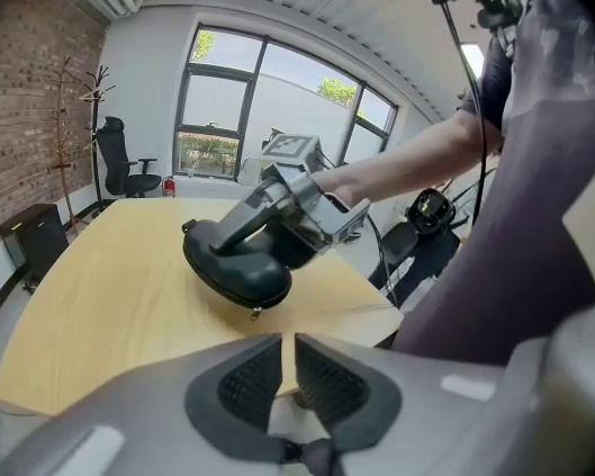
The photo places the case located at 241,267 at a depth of 6.4 inches.
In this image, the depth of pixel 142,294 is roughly 6.4 inches.
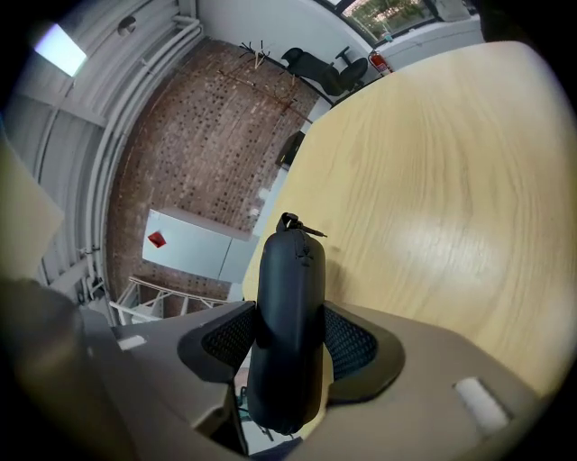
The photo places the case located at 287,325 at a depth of 3.0 inches.
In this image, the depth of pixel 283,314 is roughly 3.1 inches.
